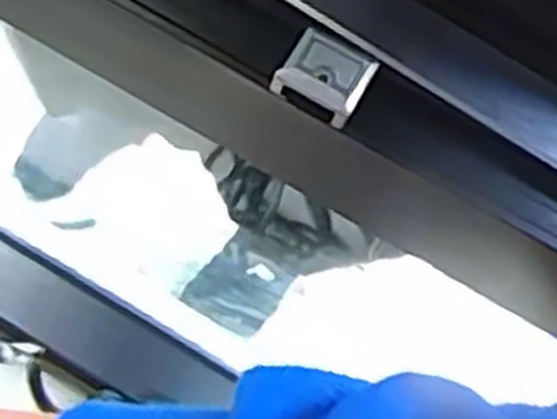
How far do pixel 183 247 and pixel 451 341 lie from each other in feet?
1.12

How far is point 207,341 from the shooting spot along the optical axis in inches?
48.28

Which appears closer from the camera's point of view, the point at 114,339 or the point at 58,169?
the point at 114,339

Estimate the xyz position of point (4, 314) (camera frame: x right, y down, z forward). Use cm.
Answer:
(-28.3, 10.9, 101.8)

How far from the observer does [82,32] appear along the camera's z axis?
0.974 ft

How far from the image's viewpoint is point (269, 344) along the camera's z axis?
1219mm

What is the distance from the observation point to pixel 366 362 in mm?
1196

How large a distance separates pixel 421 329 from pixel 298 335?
0.479ft

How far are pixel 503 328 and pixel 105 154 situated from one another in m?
0.53

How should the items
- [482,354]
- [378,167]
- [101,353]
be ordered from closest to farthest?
[378,167], [101,353], [482,354]

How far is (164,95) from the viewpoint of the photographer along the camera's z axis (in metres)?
0.31

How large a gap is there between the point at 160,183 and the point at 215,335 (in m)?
0.21

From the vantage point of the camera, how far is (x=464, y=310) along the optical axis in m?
1.18

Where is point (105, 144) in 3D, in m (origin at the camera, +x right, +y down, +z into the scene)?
(-0.225, -0.084, 1.286)

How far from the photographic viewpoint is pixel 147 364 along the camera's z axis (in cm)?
101.4

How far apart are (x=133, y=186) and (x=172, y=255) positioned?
0.10m

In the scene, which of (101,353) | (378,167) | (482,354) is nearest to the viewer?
(378,167)

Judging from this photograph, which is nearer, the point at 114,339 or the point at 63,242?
the point at 114,339

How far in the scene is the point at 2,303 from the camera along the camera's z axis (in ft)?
3.35

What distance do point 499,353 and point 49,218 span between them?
0.56m

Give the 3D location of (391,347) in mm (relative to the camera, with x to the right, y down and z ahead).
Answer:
(132, 162, 1196)

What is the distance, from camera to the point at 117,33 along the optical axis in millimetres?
300

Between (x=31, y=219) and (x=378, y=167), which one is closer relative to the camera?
(x=378, y=167)
